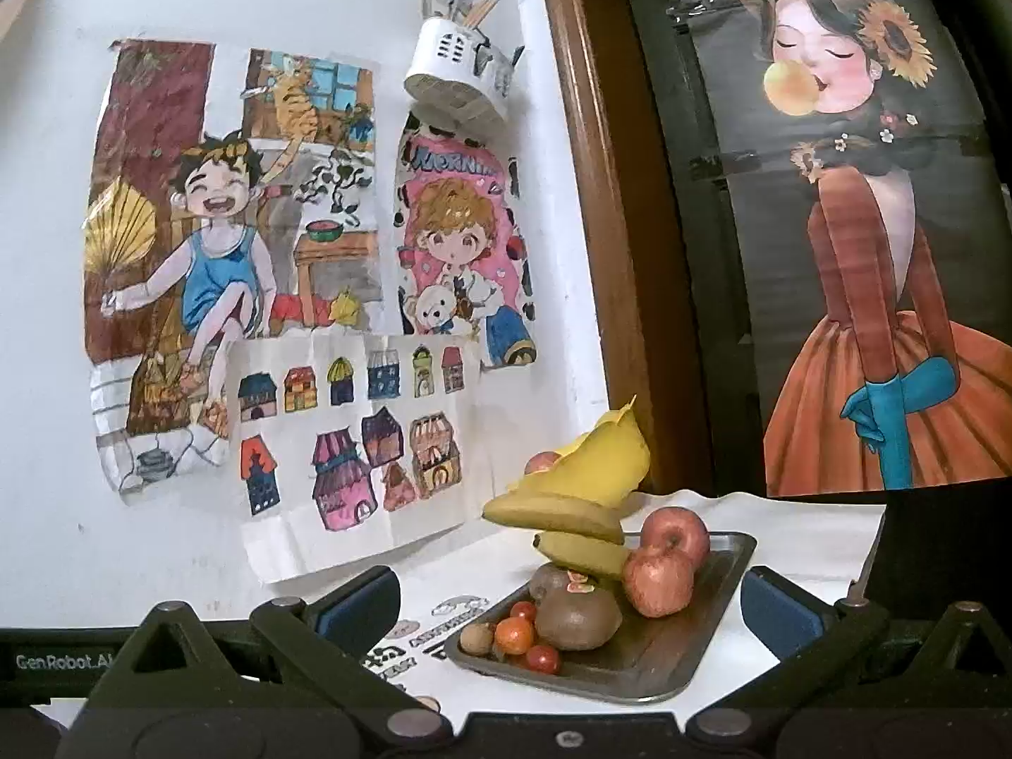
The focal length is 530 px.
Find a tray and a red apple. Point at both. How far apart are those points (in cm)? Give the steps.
Tray: at (648, 659), depth ~ 41.6 cm
Red apple: at (675, 529), depth ~ 52.6 cm
Offset in the image plane ~ 10.3 cm
Depth offset = 52.6 - 41.6 = 11.0 cm
Total distance = sqrt(offset in the image plane**2 + depth offset**2) = sqrt(10.3**2 + 11.0**2) = 15.1 cm
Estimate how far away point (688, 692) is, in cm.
36.9
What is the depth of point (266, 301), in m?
0.543
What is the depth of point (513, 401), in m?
0.883
